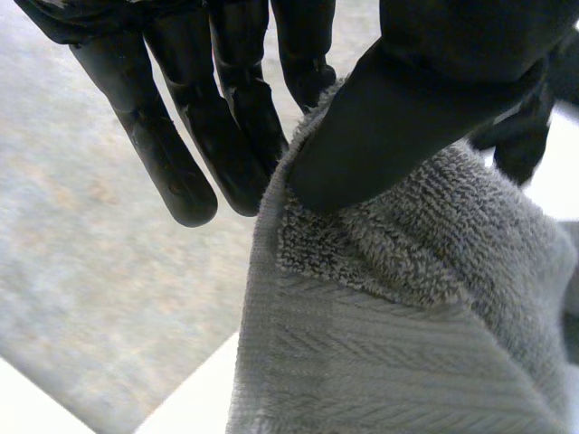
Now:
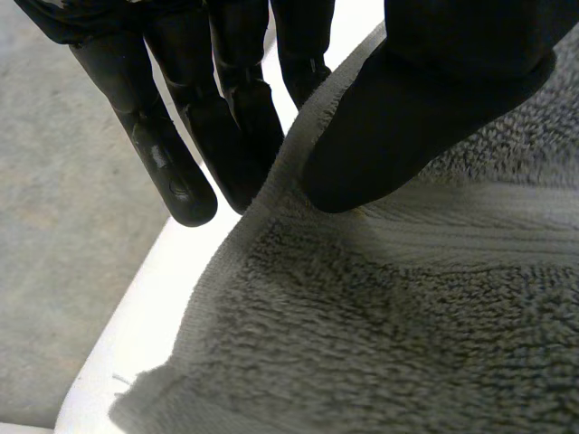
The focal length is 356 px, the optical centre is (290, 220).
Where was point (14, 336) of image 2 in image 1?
[124, 377]
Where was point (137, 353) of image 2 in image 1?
[192, 422]
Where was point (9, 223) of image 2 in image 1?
[149, 306]
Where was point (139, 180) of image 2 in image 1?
[231, 297]
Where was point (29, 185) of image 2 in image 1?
[168, 286]
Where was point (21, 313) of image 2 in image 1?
[133, 363]
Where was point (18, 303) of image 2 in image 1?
[134, 356]
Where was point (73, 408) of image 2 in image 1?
out of view
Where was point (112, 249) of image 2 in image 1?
[199, 338]
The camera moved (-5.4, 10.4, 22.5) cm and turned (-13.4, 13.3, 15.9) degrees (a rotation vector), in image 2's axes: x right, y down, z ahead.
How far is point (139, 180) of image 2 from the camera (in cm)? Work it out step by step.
Same point in image 1: (231, 297)
Lens distortion: small
Corrected for the turn = (231, 297) rotated by (13.4, -13.3, -15.9) degrees = (158, 241)
Parallax in y = 241 - 180 = 61 px
Pixels from centre = 241 - 220 = 21 px
Depth = (focal length * move down - pixels from centre * move ahead) / parallax = (356 * 10.4 - 21 * 22.5) / 61 = (3702.4 - 472.5) / 61 = 3229.9 / 61 = 52.9 cm
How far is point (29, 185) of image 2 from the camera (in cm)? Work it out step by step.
Same point in image 1: (168, 286)
Lens distortion: small
Corrected for the turn = (168, 286) rotated by (13.4, -13.3, -15.9) degrees = (86, 251)
Parallax in y = 251 - 185 = 66 px
Pixels from centre = 251 - 220 = 31 px
Depth = (focal length * move down - pixels from centre * move ahead) / parallax = (356 * 10.4 - 31 * 22.5) / 66 = (3702.4 - 697.5) / 66 = 3004.9 / 66 = 45.5 cm
